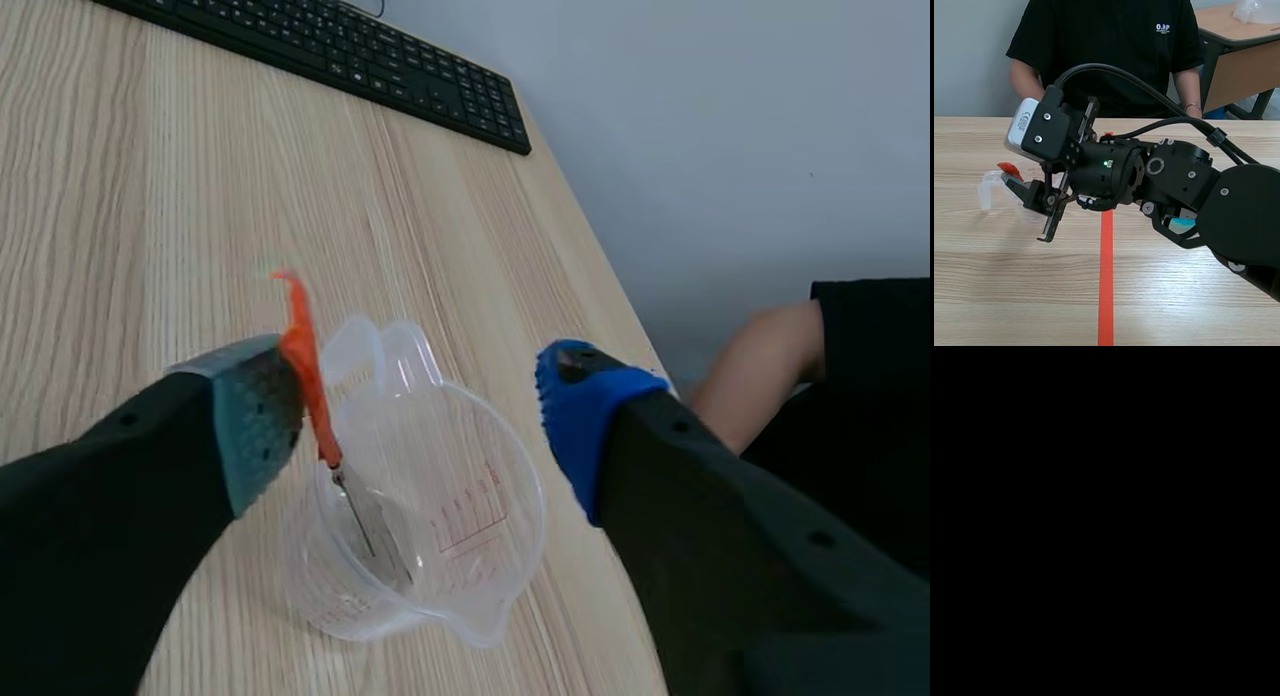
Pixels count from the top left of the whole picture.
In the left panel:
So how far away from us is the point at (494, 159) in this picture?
about 0.543 meters
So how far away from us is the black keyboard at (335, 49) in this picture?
about 0.481 meters
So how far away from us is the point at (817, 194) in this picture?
about 0.639 meters
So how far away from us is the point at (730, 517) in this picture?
about 0.079 meters
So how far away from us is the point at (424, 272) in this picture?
about 0.399 meters
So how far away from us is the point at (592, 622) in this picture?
about 0.308 meters
